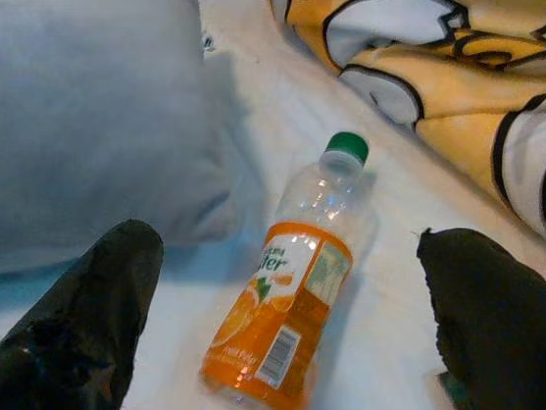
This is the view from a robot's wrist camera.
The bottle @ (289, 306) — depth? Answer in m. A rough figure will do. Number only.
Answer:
0.19
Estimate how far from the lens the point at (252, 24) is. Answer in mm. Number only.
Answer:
427
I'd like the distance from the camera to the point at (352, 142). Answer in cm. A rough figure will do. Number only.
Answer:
26
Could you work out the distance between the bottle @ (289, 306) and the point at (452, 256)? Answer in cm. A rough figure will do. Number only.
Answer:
12
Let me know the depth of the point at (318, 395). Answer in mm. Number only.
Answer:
213
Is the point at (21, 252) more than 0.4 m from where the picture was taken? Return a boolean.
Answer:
False
